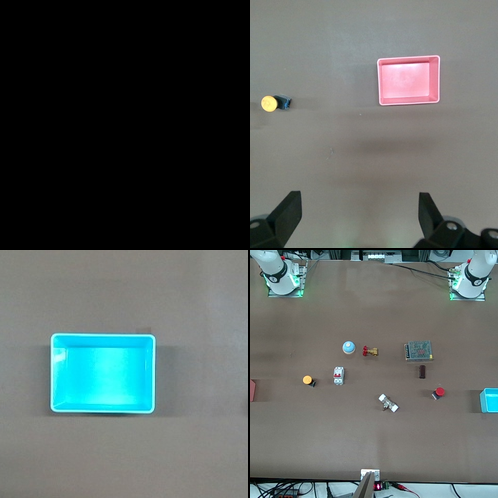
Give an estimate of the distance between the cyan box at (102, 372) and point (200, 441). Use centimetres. Around 19 centimetres, point to point.
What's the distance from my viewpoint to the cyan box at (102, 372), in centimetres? 59 centimetres.
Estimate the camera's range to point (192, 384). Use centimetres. Roughly 58 centimetres.
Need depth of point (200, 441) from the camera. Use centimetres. Approximately 58 centimetres.
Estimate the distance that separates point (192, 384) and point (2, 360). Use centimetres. Around 30 centimetres, point to point.
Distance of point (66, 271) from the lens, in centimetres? It's roughly 59 centimetres from the lens.
